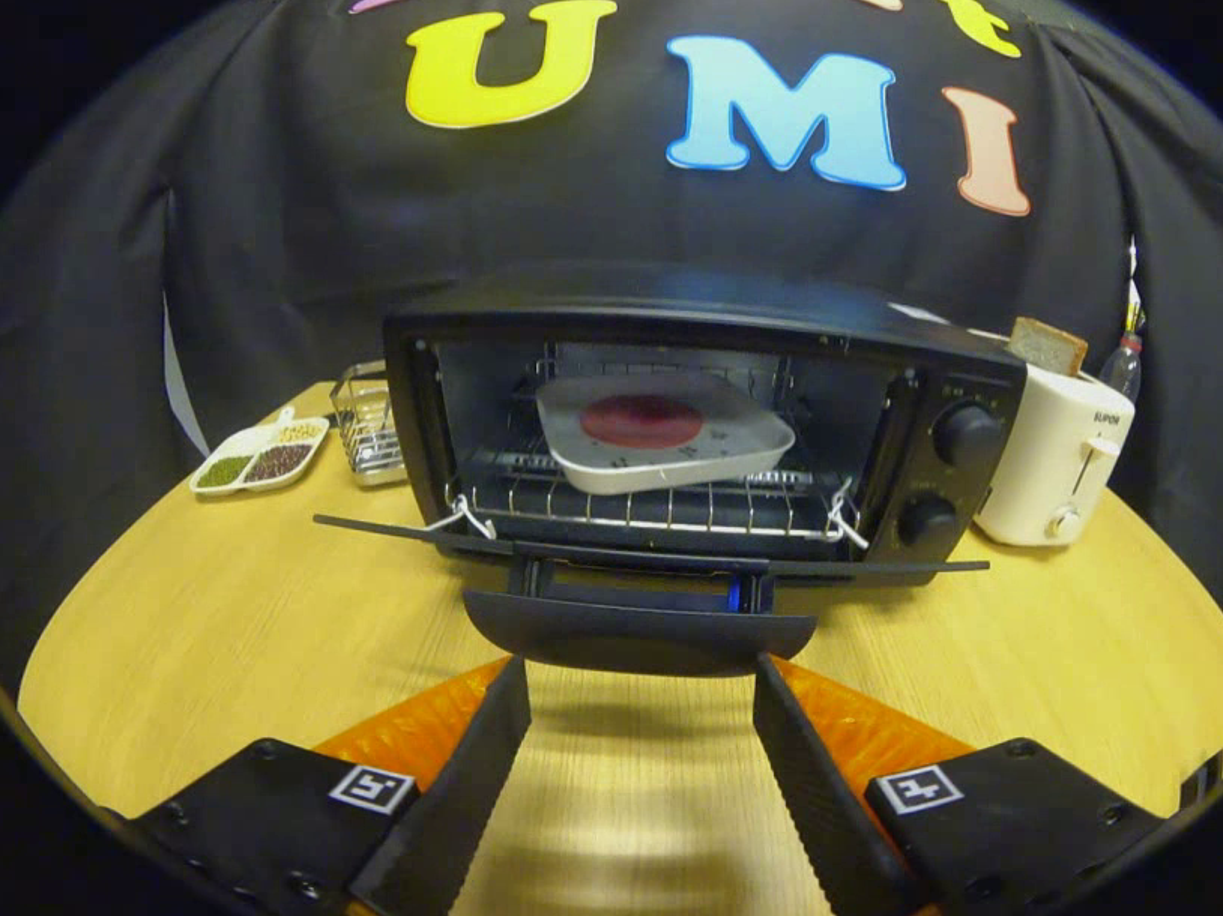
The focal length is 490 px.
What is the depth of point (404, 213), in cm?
58.1
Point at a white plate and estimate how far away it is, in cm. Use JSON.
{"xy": [736, 442], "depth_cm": 27.8}
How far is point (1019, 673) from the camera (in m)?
0.210
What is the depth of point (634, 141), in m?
0.543
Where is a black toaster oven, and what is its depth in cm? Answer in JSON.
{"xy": [736, 322], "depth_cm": 16.7}
